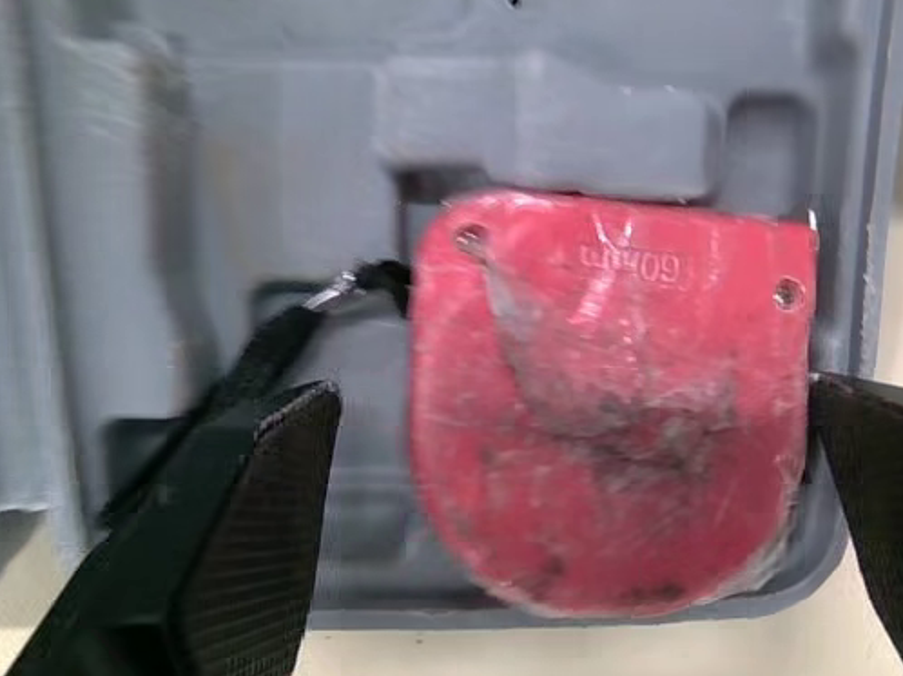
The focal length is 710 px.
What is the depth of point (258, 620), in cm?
7.0
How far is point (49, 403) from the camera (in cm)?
10.0
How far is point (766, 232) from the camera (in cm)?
9.2
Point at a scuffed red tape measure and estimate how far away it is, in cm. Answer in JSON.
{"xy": [610, 385], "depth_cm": 9.1}
